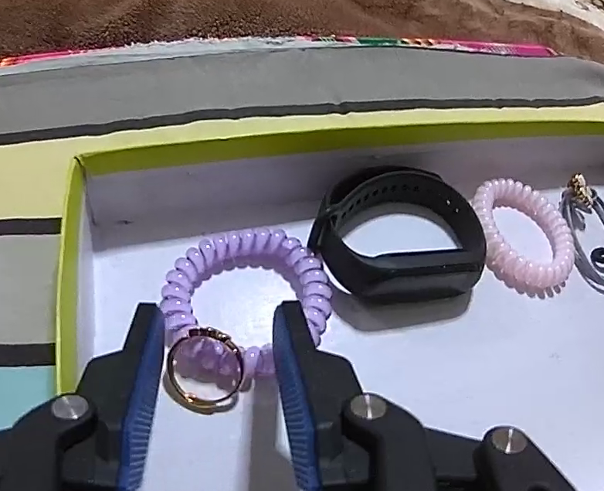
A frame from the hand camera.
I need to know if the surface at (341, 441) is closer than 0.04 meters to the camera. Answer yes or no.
No
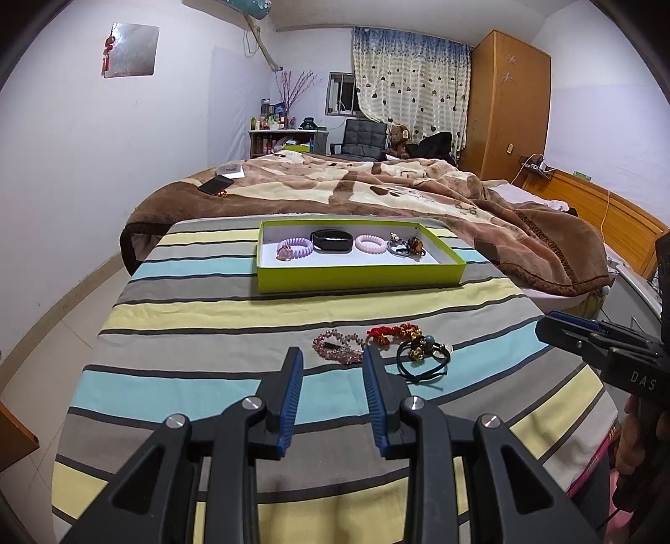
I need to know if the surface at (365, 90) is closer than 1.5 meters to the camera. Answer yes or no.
No
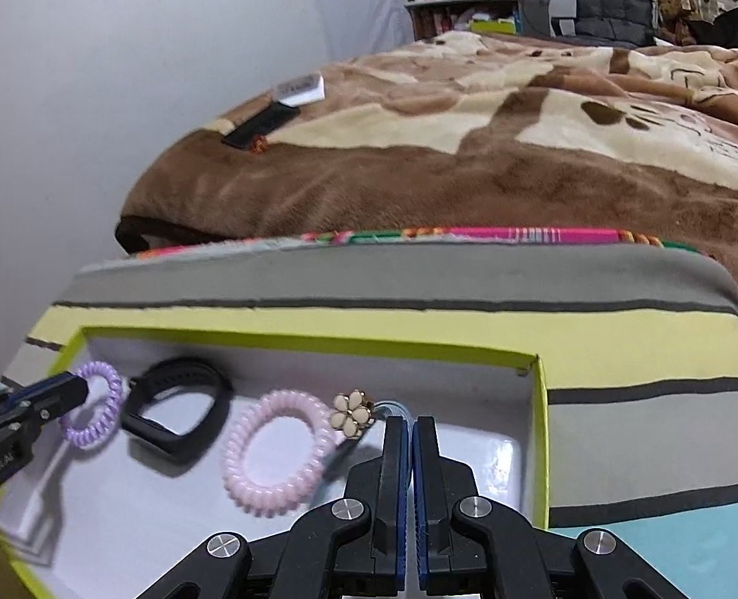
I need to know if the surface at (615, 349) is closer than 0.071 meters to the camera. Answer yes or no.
No
